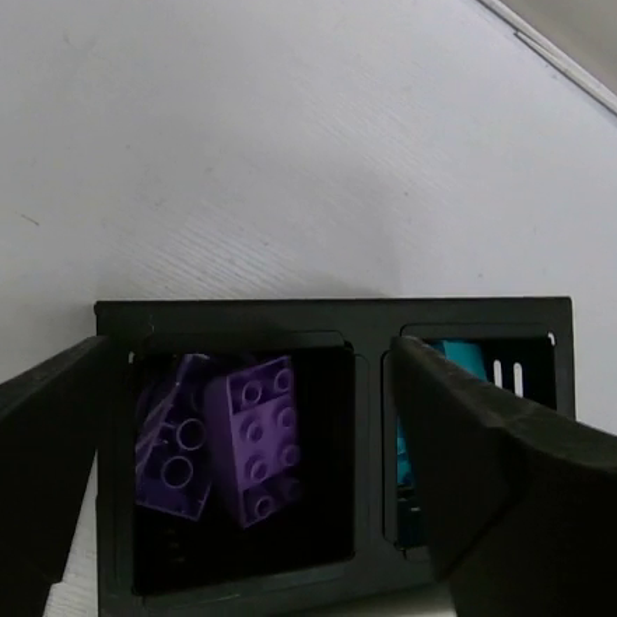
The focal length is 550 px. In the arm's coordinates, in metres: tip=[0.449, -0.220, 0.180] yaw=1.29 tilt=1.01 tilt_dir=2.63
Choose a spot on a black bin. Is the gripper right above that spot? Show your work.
Black bin: pixel (336, 318)
Going straight down, the gripper lands at: (220, 346)
Offset right in the image ≈ 0.041 m
Offset up in the image ≈ 0.009 m
Image right, in the arm's axes = (cos(yaw), sin(yaw)) = (cos(1.29), sin(1.29)) = (0.277, 0.961)
Image up, in the arm's axes = (-sin(yaw), cos(yaw)) = (-0.961, 0.277)
Move = offset right · image right + offset up · image up = 0.041 · (0.277, 0.961) + 0.009 · (-0.961, 0.277) = (0.003, 0.042) m
New position = tip + move = (0.449, -0.220) + (0.003, 0.042) = (0.452, -0.178) m
Distance to move = √(0.003² + 0.042²) = 0.042 m
Lined up (within 0.02 m)? 0.042 ≥ 0.02, so no
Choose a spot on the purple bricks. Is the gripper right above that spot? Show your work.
Purple bricks: pixel (245, 441)
Going straight down, the gripper lands at: (220, 346)
Offset right in the image ≈ 0.013 m
Offset up in the image ≈ -0.035 m
Image right, in the arm's axes = (cos(yaw), sin(yaw)) = (cos(1.29), sin(1.29)) = (0.277, 0.961)
Image up, in the arm's axes = (-sin(yaw), cos(yaw)) = (-0.961, 0.277)
Move = offset right · image right + offset up · image up = 0.013 · (0.277, 0.961) + (-0.035) · (-0.961, 0.277) = (0.037, 0.003) m
New position = tip + move = (0.449, -0.220) + (0.037, 0.003) = (0.486, -0.217) m
Distance to move = √(0.037² + 0.003²) = 0.037 m
Lined up (within 0.02 m)? 0.037 ≥ 0.02, so no
